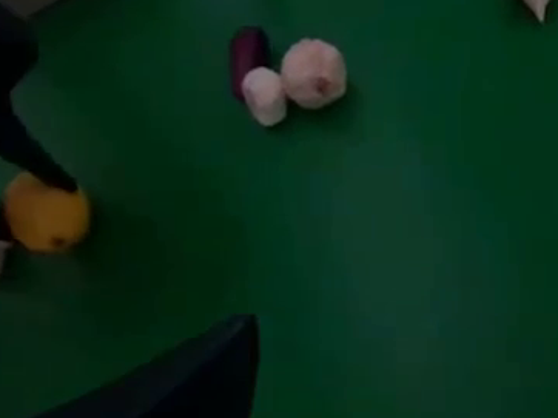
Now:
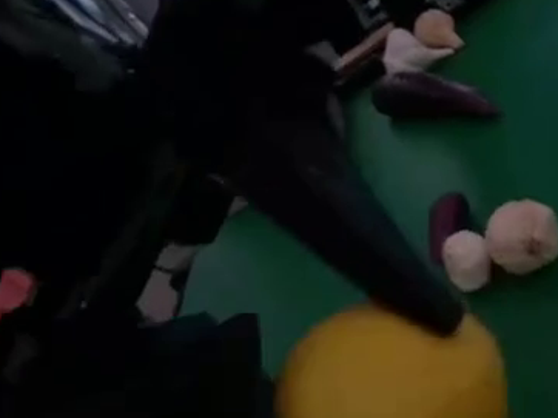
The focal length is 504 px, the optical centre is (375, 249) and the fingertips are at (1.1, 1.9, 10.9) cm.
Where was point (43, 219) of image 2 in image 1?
out of view
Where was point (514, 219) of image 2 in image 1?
[305, 58]
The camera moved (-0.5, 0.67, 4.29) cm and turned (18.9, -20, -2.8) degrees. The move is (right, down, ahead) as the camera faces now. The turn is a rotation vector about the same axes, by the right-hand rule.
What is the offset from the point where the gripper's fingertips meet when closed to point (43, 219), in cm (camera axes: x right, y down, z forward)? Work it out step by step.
Same point in image 1: out of view, so can't triangulate
Depth by eye ~ 11.3 cm
Right of the camera = (x - centre x) * depth / focal length = (43 - 375) * 11.3 / 504 = -7.4 cm
Down from the camera = (y - centre y) * depth / focal length = (219 - 249) * 11.3 / 504 = -0.7 cm
From the fingertips = (right, down, depth) - fingertips = (-7.4, -0.7, 11.3) - (1.1, 1.9, 10.9) = (-8.5, -2.6, 0.4) cm
Would closing now pinch that exact spot? no
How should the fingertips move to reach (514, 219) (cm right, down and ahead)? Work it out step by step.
Same point in image 1: (305, 58)
Lens distortion: small
Corrected for the turn = (305, 58) rotated by (-18.9, 20, 2.8) degrees = (488, 234)
Parallax in x = 488 - 514 = -26 px
Pixels from centre = 488 - 375 = 113 px
Depth = (focal length * move right - pixels from centre * move ahead) / parallax = (504 * (-0.5) - 113 * 4.29) / (-26) = (-252 - 484.77) / (-26) = -736.77 / (-26) = 28.3 cm
Right of the camera = (x - centre x) * depth / focal length = (514 - 375) * 28.3 / 504 = 7.8 cm
Down from the camera = (y - centre y) * depth / focal length = (219 - 249) * 28.3 / 504 = -1.7 cm
From the fingertips = (right, down, depth) - fingertips = (7.8, -1.7, 28.3) - (1.1, 1.9, 10.9) = (6.7, -3.6, 17.4) cm
Would closing now pinch that exact spot? no
